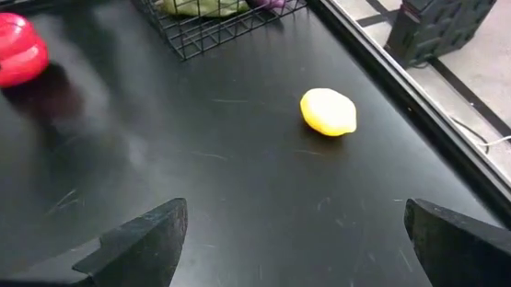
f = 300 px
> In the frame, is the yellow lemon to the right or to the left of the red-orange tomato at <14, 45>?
Right.
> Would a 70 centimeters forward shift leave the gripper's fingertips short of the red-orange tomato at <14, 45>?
No.
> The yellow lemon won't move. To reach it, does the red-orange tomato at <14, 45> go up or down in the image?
Down.
